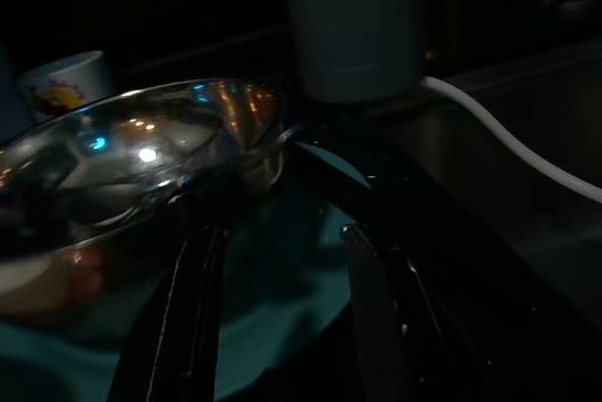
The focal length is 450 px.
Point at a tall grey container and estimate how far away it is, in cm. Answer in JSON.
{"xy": [356, 8], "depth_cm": 36.8}
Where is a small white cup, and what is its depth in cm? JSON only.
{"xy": [63, 79], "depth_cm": 43.2}
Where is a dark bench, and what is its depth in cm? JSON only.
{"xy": [492, 247], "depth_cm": 21.1}
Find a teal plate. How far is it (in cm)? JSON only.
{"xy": [276, 278], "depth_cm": 20.8}
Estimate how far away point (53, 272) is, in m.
0.155
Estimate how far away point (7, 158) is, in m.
0.253
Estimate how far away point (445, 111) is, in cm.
43.3
